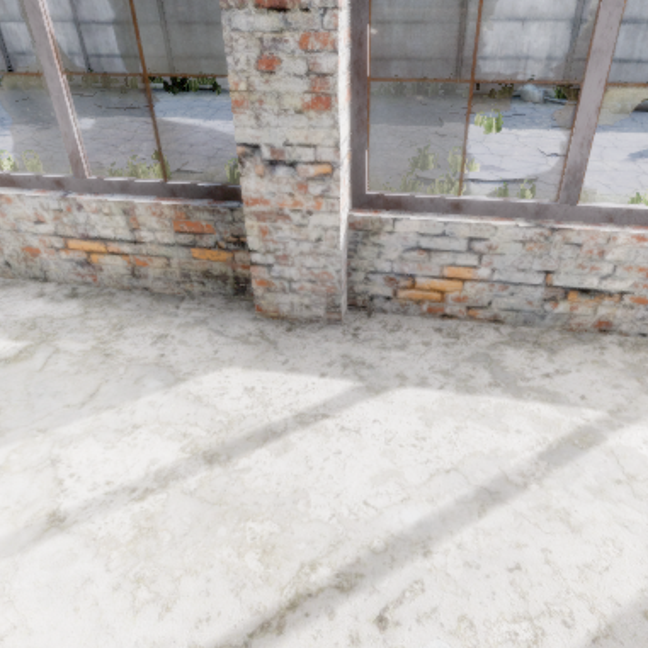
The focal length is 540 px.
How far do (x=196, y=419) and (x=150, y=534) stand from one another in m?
0.71

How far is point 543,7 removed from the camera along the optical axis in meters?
14.7

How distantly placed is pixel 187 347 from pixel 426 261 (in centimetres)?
161

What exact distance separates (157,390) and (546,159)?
9846 mm

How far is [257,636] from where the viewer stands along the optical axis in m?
1.94

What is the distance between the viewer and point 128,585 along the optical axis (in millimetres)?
2124

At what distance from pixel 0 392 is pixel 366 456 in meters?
2.13

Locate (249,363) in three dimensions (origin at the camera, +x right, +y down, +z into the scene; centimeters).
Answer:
(-45, 24, 331)

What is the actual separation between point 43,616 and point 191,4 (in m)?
18.3

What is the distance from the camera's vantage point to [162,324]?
12.2ft

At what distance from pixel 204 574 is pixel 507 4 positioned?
16895mm

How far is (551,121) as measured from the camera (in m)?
13.1

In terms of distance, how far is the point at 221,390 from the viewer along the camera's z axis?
3.10 meters

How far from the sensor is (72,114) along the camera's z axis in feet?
11.9

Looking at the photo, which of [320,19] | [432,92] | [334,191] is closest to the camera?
[320,19]

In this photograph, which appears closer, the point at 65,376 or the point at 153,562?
the point at 153,562

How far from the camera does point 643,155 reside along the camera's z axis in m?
10.6

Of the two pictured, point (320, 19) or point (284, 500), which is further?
point (320, 19)

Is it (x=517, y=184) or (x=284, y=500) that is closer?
(x=284, y=500)

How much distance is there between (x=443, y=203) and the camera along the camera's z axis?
3.34m

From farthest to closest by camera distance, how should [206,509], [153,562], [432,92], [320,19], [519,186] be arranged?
[432,92] → [519,186] → [320,19] → [206,509] → [153,562]

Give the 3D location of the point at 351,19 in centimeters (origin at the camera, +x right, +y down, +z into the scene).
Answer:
(15, -163, 292)

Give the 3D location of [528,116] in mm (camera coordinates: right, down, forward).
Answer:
(5037, -5092, 13316)
